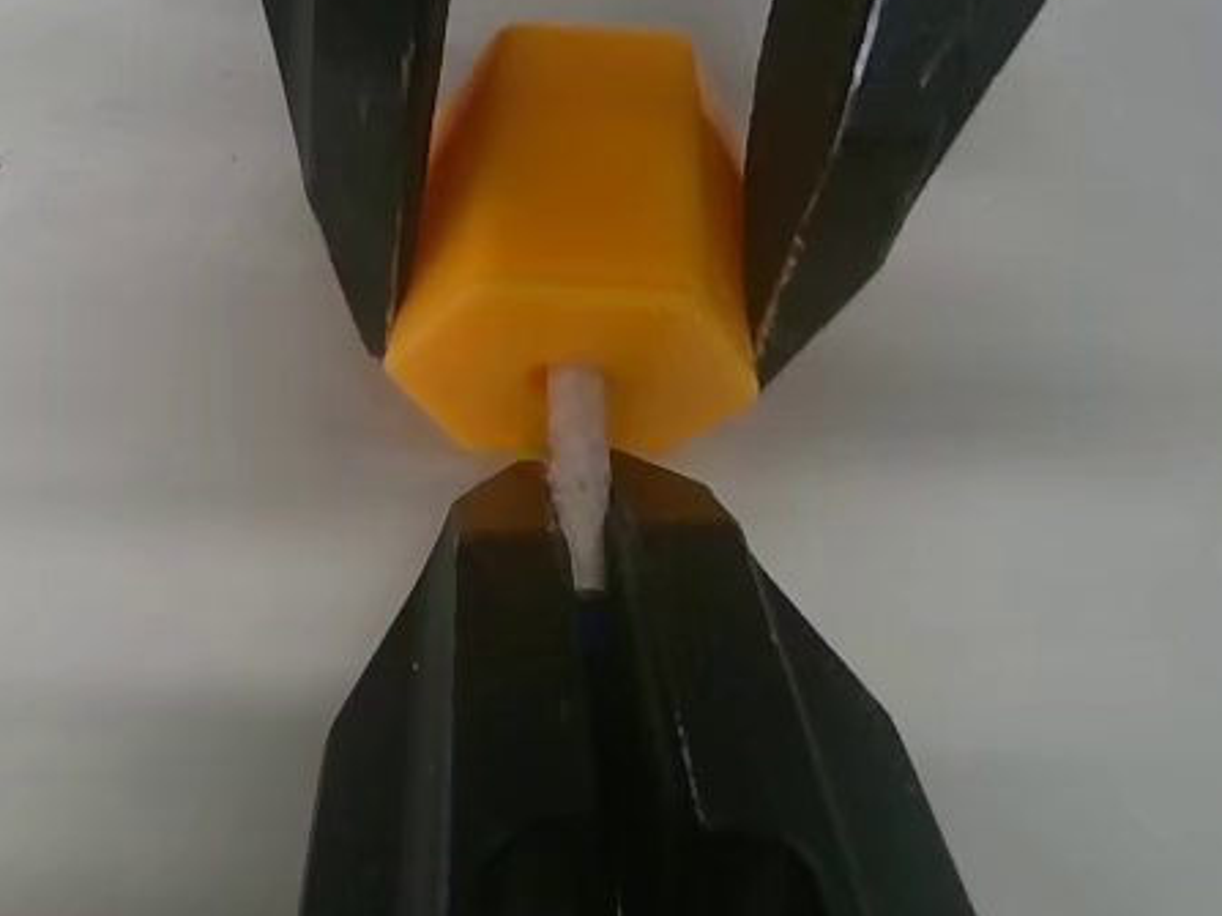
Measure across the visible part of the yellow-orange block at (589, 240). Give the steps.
Physical span ≈ 2.8 cm
Edge pixels: (419, 244), (742, 237)
Span in the image = √((742 − 419)² + (244 − 237)²) = 323 px
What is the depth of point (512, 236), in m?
0.086
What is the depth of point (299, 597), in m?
0.096
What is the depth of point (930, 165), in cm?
7.7
